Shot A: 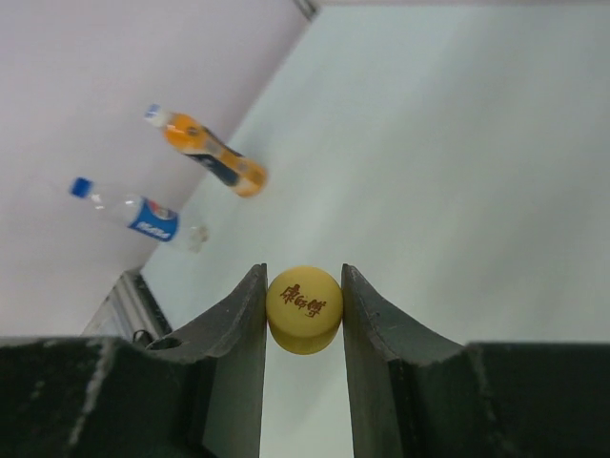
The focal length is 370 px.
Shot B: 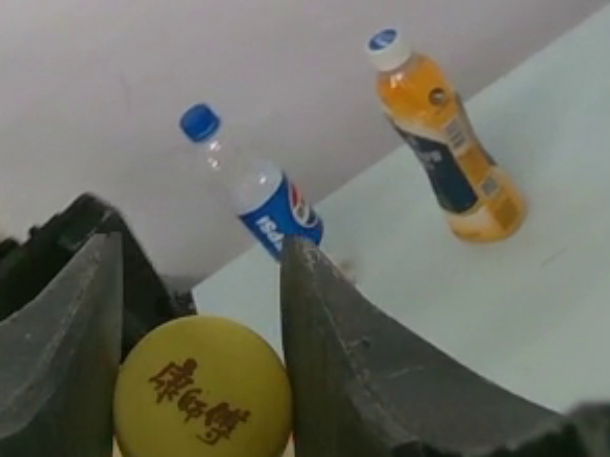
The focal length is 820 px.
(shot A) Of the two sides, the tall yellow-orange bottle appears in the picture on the left.
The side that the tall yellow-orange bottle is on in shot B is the right.
